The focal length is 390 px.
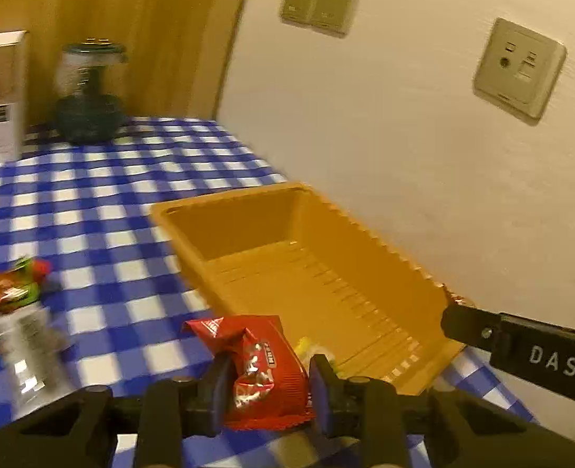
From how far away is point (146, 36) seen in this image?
0.62 metres

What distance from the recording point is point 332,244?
44.6 centimetres

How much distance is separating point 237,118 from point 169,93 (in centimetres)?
14.5

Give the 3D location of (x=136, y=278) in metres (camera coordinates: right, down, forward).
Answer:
(-0.144, 0.041, 0.354)

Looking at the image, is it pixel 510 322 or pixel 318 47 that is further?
pixel 318 47

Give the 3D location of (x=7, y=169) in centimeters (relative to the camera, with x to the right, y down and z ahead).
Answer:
(-39.4, -10.0, 45.0)

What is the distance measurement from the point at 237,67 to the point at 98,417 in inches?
29.73

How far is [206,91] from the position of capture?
2.498ft

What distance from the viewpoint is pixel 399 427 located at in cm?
7.3

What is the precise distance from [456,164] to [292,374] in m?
0.35

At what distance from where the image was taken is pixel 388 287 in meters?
0.40

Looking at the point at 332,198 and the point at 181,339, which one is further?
the point at 332,198

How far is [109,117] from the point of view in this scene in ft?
1.86

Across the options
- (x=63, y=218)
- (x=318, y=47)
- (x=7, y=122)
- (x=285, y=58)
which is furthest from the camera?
(x=285, y=58)

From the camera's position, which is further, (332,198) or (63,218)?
(332,198)

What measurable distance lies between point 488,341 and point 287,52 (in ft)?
1.89

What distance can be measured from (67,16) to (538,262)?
753 mm

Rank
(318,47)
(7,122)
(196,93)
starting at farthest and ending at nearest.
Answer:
(196,93) → (318,47) → (7,122)

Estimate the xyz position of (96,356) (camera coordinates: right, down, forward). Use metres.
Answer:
(-0.148, 0.093, 0.268)

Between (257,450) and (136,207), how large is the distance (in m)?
0.33

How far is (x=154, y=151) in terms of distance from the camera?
23.67 inches

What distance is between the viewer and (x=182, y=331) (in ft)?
1.03

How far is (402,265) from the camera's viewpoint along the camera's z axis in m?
0.39
